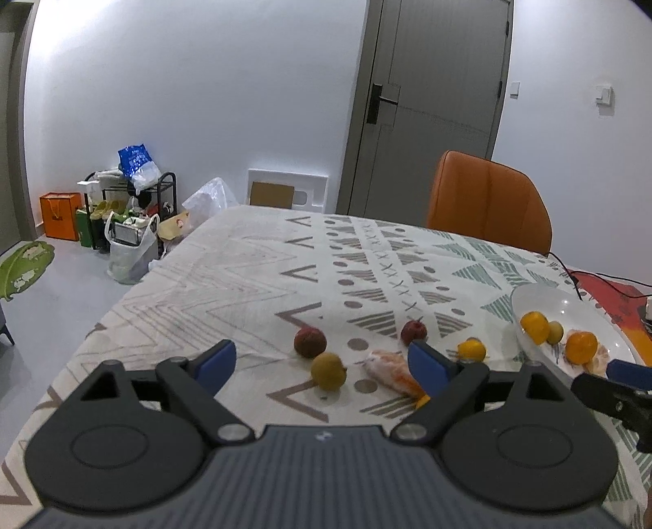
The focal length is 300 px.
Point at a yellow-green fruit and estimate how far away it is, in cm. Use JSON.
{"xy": [327, 370], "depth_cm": 21.2}
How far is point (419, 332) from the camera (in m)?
0.268
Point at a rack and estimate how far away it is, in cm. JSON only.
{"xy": [166, 182], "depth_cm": 162.0}
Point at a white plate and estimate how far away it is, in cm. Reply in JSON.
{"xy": [560, 305], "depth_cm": 32.4}
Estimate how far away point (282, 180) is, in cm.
168.3
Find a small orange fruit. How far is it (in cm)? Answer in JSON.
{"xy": [535, 324], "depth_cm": 26.7}
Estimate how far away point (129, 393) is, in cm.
6.6
